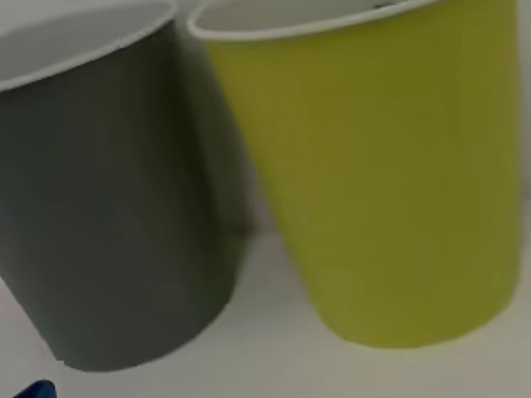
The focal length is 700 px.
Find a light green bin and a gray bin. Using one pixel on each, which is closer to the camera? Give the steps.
Light green bin: pixel (402, 153), depth: about 38.3 cm
Gray bin: pixel (80, 191), depth: about 43.1 cm
Comparison: 38.3 < 43.1
Answer: light green bin
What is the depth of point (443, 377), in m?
0.43
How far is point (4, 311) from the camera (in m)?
0.63
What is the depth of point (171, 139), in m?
0.47
